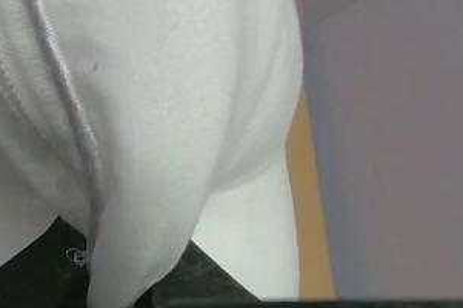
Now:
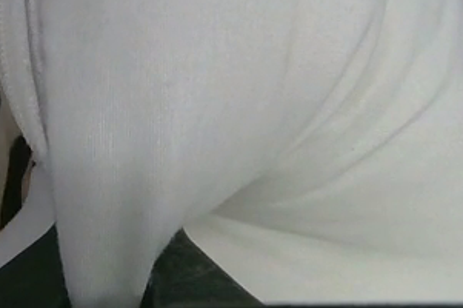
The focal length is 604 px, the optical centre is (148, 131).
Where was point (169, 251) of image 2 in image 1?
on the gripper
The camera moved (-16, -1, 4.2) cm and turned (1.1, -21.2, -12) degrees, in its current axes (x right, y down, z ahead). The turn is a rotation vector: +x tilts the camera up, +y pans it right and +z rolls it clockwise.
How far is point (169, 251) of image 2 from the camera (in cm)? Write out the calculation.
In image 1: it moves with the camera, so can't triangulate
Estimated depth ≈ 10.0 cm
